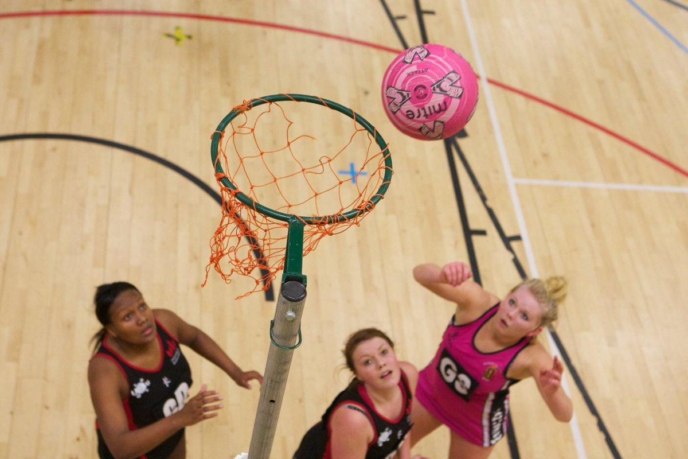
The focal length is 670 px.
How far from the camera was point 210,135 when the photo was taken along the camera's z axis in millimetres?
5422

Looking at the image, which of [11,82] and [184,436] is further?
[11,82]

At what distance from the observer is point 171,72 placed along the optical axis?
582 centimetres

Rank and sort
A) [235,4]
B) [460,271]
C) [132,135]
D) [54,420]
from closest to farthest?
[460,271]
[54,420]
[132,135]
[235,4]

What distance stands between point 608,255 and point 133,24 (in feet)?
14.9

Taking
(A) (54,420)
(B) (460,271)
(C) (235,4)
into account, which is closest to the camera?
(B) (460,271)

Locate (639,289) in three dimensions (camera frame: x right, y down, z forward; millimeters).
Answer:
(2257, 458, 5152)

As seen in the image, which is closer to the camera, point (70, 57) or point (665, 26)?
point (70, 57)

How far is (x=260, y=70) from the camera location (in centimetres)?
595

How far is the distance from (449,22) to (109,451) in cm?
521

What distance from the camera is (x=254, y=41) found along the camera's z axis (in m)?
6.19

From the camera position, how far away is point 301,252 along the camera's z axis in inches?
83.7

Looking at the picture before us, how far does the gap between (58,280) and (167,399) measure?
6.07 feet

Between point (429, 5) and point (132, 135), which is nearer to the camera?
point (132, 135)

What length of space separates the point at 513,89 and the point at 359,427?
4.23 metres

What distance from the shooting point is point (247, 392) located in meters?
4.33

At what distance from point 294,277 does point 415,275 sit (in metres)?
1.55

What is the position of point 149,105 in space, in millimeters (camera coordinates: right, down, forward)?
(-1598, -1017, 5555)

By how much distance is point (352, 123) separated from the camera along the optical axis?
5777 mm

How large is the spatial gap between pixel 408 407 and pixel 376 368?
0.97 feet

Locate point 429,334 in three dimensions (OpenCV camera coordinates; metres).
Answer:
(0.60, 0.74, 4.72)

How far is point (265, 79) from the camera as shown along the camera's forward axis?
19.3 ft

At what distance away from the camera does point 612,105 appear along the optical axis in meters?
6.30
